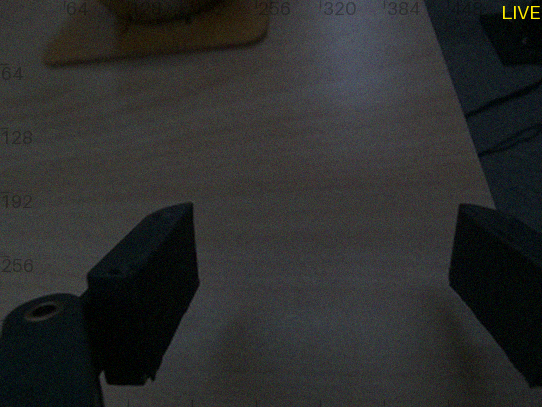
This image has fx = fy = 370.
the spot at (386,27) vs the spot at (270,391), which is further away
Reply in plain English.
That would be the spot at (386,27).

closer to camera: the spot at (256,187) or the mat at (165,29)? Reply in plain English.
Looks like the spot at (256,187).

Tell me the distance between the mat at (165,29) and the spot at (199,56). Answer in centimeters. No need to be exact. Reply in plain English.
The distance is about 4 centimetres.

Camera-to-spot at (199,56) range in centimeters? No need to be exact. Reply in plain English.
Somewhere near 21 centimetres.

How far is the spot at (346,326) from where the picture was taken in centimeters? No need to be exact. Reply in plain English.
It's about 11 centimetres away.

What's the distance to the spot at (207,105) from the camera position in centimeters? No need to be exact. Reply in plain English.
The spot at (207,105) sits about 18 centimetres away.

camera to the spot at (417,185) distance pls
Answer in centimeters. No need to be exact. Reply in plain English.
I'd estimate 14 centimetres.

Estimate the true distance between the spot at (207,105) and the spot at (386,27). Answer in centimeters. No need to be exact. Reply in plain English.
Looks like 11 centimetres.

